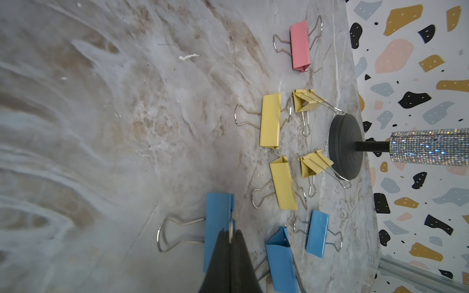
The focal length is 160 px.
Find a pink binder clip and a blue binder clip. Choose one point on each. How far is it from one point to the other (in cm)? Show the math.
Pink binder clip: at (298, 29), depth ≈ 20.7 cm
Blue binder clip: at (225, 225), depth ≈ 10.2 cm
Offset across the image ≈ 20.3 cm
Depth offset = 20.7 - 10.2 = 10.5 cm
Total distance = √(offset across the image² + depth offset²) = √(20.3² + 10.5²) = 22.9 cm
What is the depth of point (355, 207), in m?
0.334
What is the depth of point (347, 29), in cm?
34.7
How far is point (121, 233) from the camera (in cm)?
9.9
